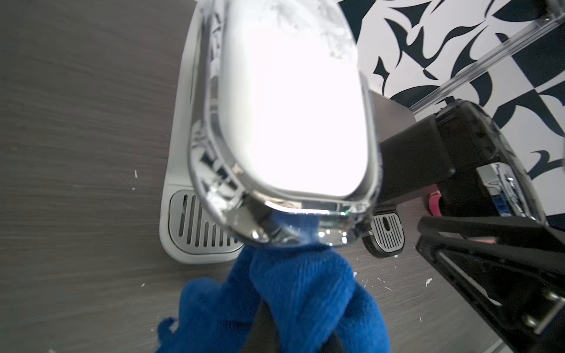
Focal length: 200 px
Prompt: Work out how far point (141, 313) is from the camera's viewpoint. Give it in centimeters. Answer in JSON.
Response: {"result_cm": 20.1}

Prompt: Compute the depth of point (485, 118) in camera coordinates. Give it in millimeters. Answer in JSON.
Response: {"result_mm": 282}

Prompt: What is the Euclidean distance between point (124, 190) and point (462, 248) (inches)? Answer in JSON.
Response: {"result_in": 13.3}

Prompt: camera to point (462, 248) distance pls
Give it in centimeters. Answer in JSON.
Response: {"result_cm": 15.0}

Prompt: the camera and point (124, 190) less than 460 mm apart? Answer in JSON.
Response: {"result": true}

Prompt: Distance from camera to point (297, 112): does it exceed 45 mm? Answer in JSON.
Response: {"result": true}

